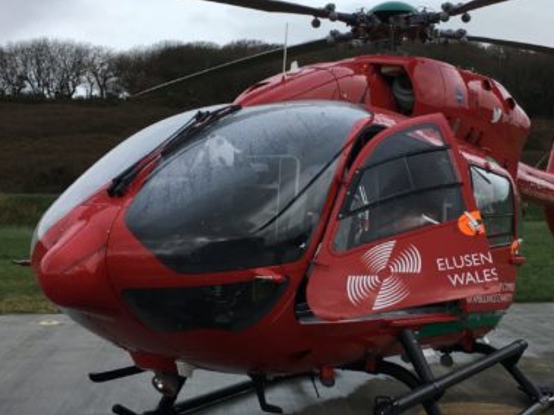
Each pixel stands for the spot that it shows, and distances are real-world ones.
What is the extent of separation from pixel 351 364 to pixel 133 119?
220 feet

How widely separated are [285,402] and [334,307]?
8.98ft

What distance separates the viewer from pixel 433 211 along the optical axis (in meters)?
5.34

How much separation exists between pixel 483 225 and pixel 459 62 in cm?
808

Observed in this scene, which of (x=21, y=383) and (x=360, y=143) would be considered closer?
(x=360, y=143)

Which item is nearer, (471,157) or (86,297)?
(86,297)

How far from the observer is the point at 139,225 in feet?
14.5

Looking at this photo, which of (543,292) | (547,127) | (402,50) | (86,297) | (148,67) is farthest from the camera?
(547,127)

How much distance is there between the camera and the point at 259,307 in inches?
177

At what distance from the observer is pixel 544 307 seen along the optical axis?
40.6 feet

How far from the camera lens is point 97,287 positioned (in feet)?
14.2

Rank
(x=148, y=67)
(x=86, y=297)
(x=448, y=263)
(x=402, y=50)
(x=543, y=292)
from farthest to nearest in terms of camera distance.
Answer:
(x=148, y=67) → (x=543, y=292) → (x=402, y=50) → (x=448, y=263) → (x=86, y=297)

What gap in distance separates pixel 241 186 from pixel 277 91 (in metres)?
1.97

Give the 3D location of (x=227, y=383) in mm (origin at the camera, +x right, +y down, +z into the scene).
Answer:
(-483, 1727, 7758)

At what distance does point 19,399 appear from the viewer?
7180 mm

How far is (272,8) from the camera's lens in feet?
22.9

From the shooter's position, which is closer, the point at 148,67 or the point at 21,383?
the point at 21,383

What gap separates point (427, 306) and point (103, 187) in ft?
7.52

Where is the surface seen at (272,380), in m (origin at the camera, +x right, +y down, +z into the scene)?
(-0.04, 1.63, 7.43)

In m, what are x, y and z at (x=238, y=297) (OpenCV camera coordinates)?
(-0.21, 0.50, 4.44)

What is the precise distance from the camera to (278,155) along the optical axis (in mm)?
4763

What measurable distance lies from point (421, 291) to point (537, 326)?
6206 millimetres

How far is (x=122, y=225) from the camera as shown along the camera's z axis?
174 inches
